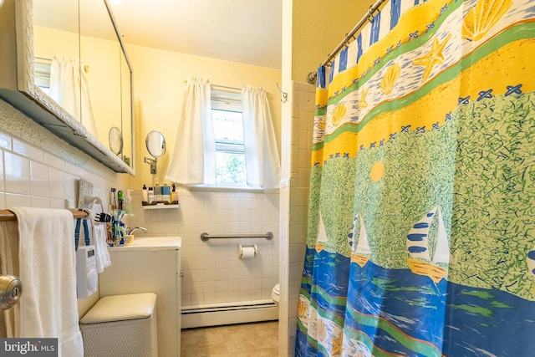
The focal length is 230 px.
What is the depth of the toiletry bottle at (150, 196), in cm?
205.1
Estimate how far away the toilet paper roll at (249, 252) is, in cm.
221.5
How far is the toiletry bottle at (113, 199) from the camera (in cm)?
164.5
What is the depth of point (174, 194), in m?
2.105
